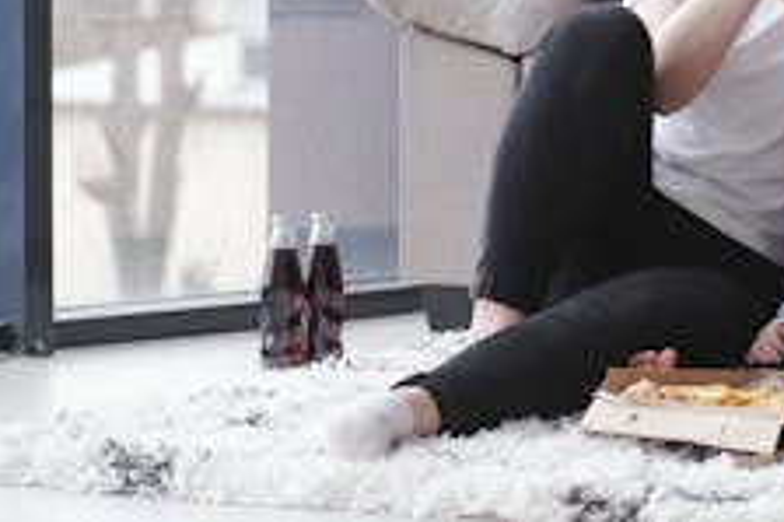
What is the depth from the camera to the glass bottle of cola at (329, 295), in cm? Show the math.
Edge pixels: (323, 213), (326, 359)
Physical size across the line of sight: about 19.9 cm
Apparent size = sqrt((326 - 323)^2 + (359 - 213)^2) = 146 px
Focal length: about 3060 px
Distance = focal length * physical size / apparent size = 3060 * 19.9 / 146 = 417.1 cm
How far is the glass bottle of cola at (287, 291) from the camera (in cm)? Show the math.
Edge pixels: (281, 215), (284, 367)
Physical size across the line of sight: about 20.4 cm
Apparent size = sqrt((284 - 281)^2 + (367 - 215)^2) = 152 px
Distance = focal length * physical size / apparent size = 3060 * 20.4 / 152 = 410.7 cm
